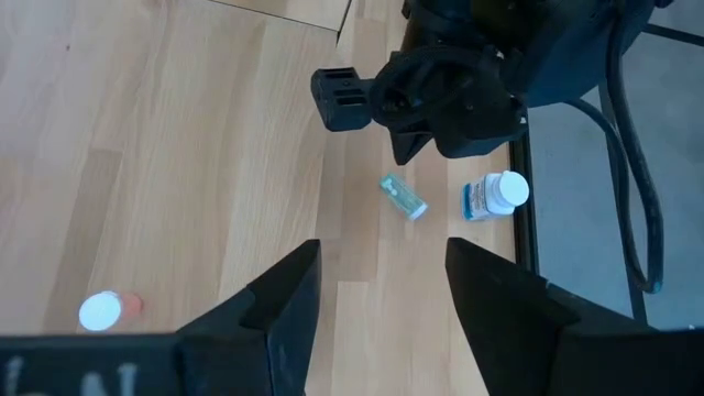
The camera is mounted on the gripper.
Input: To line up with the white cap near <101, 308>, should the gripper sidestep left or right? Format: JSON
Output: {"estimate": "left"}
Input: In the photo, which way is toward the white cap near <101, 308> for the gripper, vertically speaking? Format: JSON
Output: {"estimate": "down"}
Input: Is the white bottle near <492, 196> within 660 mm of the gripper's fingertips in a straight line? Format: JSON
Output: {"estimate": true}
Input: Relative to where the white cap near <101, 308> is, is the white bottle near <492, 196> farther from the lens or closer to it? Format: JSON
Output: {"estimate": "farther"}
